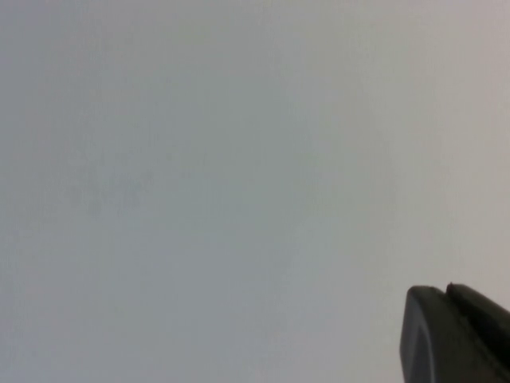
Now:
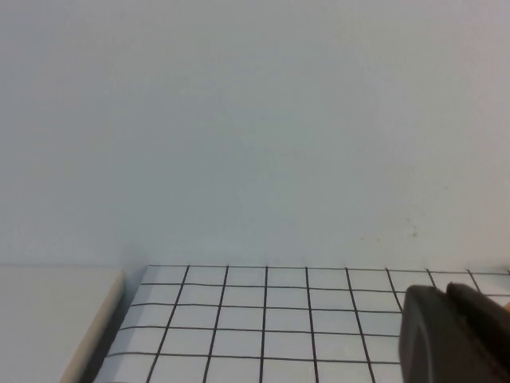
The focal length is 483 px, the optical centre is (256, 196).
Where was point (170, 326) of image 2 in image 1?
out of view
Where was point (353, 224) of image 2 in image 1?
out of view
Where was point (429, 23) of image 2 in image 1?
[370, 286]
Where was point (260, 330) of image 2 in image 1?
out of view
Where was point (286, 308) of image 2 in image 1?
out of view
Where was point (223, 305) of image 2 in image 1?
out of view
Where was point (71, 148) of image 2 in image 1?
out of view
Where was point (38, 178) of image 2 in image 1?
out of view
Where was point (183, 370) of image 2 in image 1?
out of view
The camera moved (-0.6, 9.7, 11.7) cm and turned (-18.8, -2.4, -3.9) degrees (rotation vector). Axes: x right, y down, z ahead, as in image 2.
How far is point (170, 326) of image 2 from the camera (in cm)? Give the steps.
Same point in image 1: out of view, so can't triangulate
Depth by eye ≈ 54.0 cm
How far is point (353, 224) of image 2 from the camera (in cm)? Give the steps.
Same point in image 1: out of view, so can't triangulate
Depth by eye ≈ 61.0 cm
